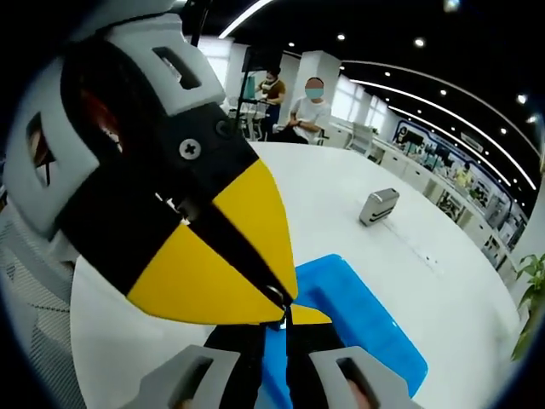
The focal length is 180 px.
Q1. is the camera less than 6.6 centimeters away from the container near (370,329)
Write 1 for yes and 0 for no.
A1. 0

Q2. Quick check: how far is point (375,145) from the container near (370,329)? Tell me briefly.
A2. The segment joining point (375,145) and the container near (370,329) has a length of 282.0 centimeters.

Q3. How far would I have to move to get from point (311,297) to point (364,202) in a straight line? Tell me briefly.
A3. The estimated distance from point (364,202) to point (311,297) is 32.0 centimeters.

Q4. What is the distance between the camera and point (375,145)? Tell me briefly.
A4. The z-distance from the camera to point (375,145) is 226.7 centimeters.

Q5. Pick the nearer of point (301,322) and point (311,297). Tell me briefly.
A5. Checking point (301,322) against point (311,297), the one with less depth is point (301,322).

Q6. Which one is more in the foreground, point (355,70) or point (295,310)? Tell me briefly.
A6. Between point (355,70) and point (295,310), the one closer to the camera is point (295,310).

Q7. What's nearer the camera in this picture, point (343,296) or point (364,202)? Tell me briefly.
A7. Between point (343,296) and point (364,202), the one that comes first in depth is point (343,296).

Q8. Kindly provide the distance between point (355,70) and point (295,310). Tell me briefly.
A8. Measured in 3D, the distance from point (355,70) to point (295,310) is 513.3 centimeters.

